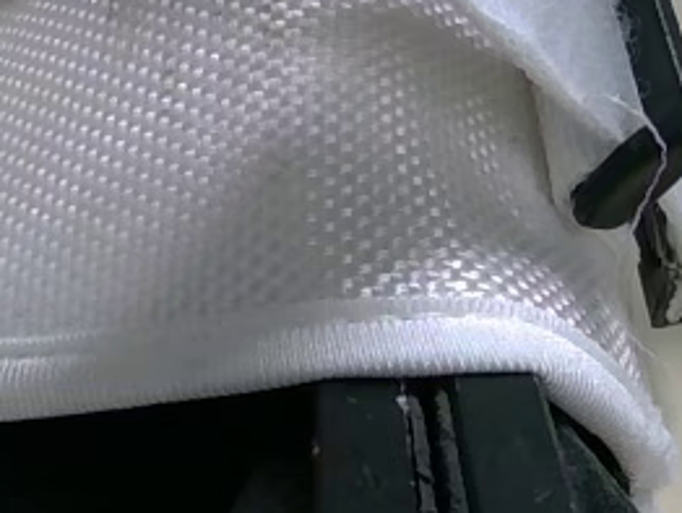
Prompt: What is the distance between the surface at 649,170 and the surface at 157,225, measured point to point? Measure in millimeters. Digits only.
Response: 41

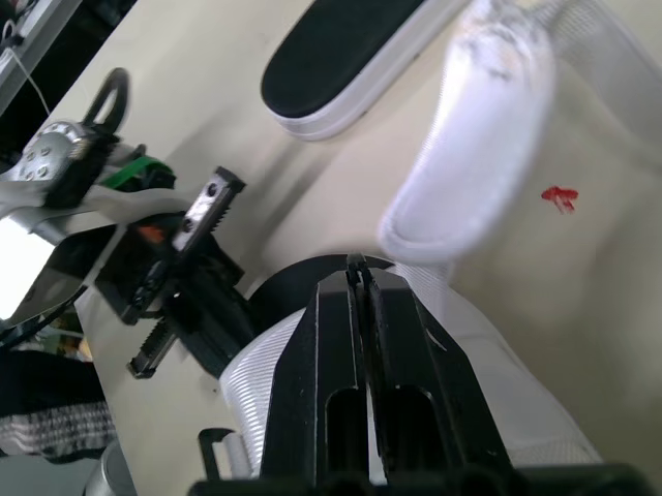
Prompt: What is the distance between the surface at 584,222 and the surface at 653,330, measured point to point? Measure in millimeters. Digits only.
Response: 45

